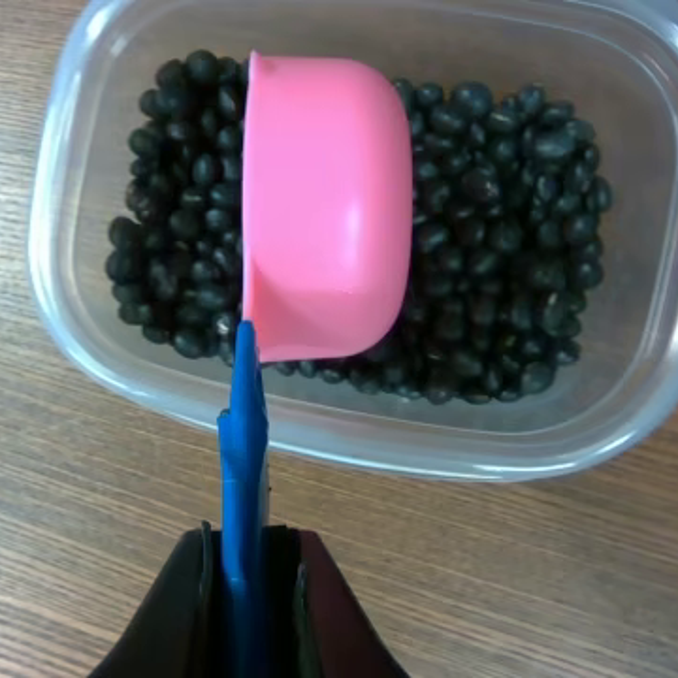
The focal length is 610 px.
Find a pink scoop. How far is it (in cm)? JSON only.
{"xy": [326, 215], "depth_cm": 12.5}
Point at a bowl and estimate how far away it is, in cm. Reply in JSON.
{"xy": [628, 57], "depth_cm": 14.1}
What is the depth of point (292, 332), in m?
0.133
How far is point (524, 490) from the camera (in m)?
0.204
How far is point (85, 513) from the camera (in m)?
0.230
